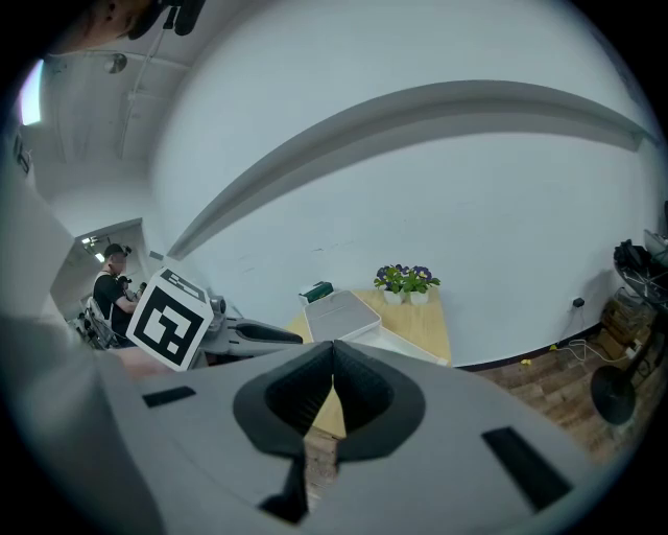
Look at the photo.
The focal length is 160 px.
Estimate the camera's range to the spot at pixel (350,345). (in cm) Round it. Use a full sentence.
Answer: Seen from the camera, the spot at pixel (350,345) lies at a depth of 10 cm.
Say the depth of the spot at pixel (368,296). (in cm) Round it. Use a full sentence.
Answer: Relative to the camera, the spot at pixel (368,296) sits at a depth of 70 cm.
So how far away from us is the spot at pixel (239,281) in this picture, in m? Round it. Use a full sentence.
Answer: From the viewpoint of this photo, the spot at pixel (239,281) is 1.19 m away.
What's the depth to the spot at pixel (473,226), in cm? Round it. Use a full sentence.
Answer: From the lens, the spot at pixel (473,226) is about 51 cm away.
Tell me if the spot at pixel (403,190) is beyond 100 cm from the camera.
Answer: no
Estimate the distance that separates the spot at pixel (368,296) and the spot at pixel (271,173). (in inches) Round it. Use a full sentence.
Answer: The spot at pixel (271,173) lies at a distance from the spot at pixel (368,296) of about 32 in.
